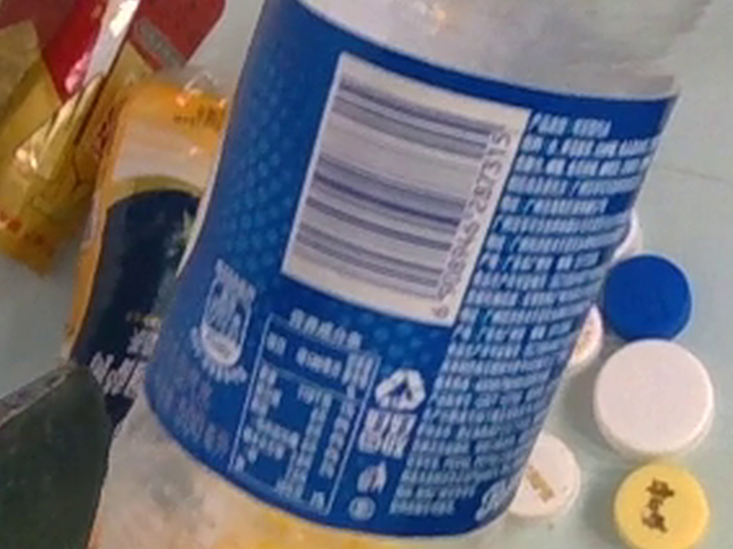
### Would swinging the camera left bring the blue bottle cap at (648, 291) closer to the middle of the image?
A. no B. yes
A

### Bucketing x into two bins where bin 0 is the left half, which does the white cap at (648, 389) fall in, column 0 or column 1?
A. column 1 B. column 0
A

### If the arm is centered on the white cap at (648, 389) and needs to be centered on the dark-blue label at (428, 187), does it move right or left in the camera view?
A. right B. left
B

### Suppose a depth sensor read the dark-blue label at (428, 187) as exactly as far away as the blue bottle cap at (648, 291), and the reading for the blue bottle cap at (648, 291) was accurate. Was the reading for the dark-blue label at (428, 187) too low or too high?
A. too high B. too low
A

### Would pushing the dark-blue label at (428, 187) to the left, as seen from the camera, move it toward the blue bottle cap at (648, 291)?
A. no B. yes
A

